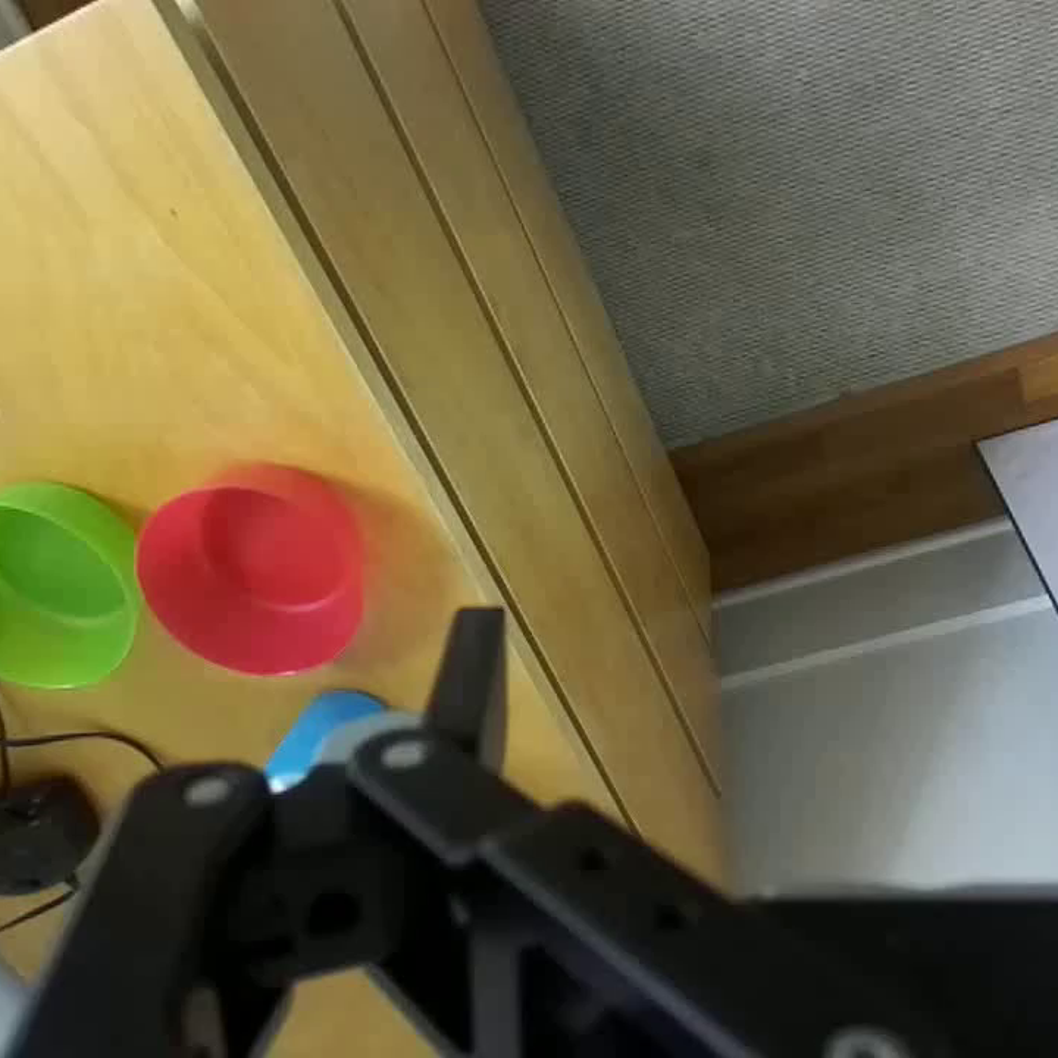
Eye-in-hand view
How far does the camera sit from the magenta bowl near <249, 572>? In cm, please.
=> 60.4 cm.
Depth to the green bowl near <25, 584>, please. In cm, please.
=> 61.8 cm.
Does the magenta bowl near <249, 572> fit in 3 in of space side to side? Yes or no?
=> No.
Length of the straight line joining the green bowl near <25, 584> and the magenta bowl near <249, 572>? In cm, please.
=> 13.3 cm.
